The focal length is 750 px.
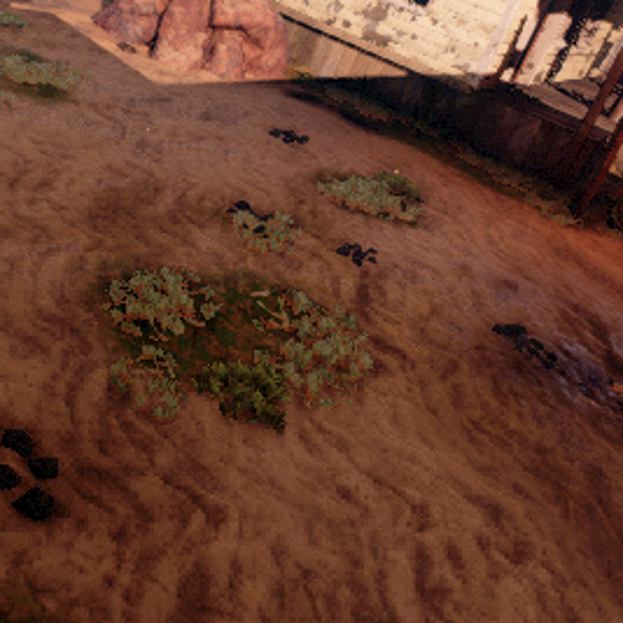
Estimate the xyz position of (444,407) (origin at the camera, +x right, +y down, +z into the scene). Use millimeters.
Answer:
(930, 647, 6195)

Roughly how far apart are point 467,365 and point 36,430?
12.8ft

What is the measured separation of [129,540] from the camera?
153 inches

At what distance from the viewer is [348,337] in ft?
21.3

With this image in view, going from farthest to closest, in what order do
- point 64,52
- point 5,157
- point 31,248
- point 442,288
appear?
point 64,52 → point 442,288 → point 5,157 → point 31,248

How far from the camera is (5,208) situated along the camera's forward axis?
5.99 m

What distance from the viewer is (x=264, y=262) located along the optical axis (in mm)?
7041

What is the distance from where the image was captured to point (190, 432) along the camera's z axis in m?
4.73

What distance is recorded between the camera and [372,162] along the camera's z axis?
10.9 meters

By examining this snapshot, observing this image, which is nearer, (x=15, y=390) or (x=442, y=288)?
(x=15, y=390)

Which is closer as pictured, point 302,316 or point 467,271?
point 302,316

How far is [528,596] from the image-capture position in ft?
15.8

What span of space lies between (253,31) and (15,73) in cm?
502

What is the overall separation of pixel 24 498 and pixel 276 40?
10.6 metres

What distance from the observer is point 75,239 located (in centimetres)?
606

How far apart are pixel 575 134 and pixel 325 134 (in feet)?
13.4

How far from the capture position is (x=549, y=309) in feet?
28.4

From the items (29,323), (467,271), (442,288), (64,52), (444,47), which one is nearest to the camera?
(29,323)

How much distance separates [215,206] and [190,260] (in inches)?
50.8

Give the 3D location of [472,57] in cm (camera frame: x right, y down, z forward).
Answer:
(271, -438, 1296)

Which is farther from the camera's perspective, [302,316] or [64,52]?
[64,52]

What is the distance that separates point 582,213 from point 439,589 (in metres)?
8.47

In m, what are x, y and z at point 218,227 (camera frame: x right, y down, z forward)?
(-0.92, -0.84, 7.30)
